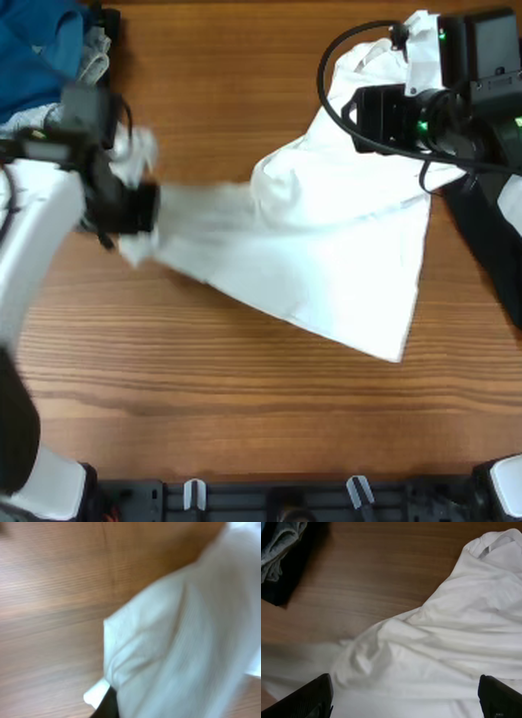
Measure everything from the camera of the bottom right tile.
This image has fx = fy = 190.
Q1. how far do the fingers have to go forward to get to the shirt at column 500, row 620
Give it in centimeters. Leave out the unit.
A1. 19.0

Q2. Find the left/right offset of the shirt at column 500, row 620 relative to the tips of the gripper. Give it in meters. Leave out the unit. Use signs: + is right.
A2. 0.137

